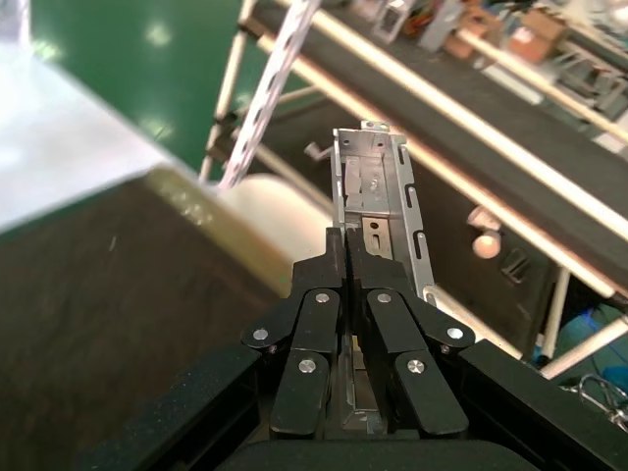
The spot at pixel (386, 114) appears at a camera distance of 918 mm.
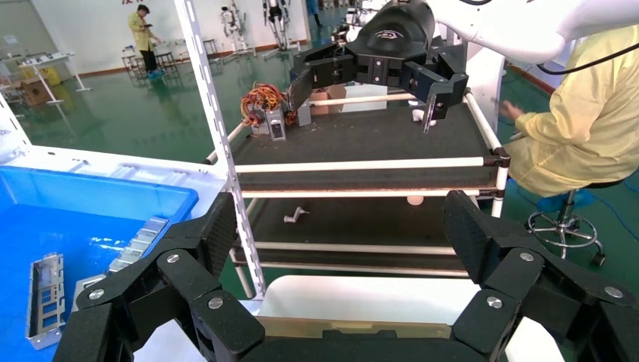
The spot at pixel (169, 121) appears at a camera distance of 4169 mm.
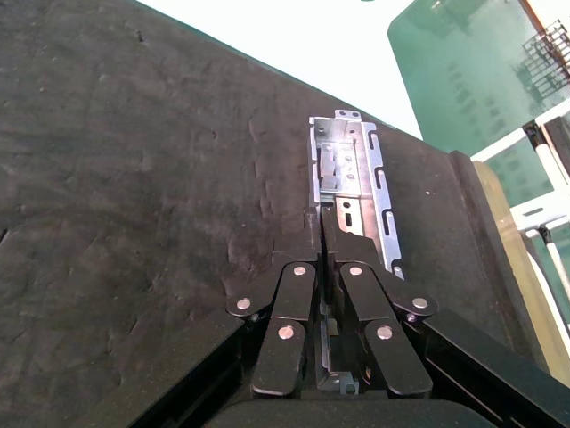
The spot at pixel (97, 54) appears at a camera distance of 176 mm.
